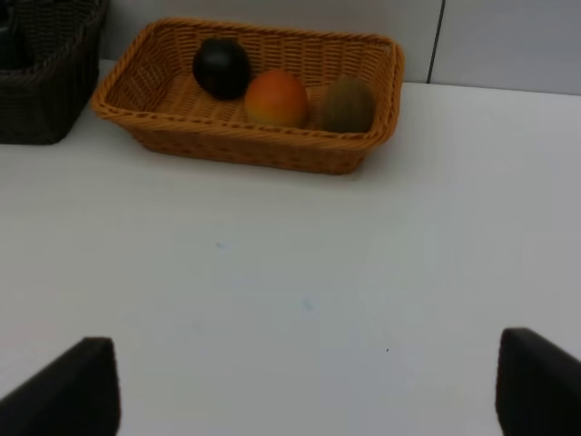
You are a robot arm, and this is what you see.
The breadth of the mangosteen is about 2.5 inches.
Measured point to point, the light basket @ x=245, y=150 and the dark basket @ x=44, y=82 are 7.8 inches apart.
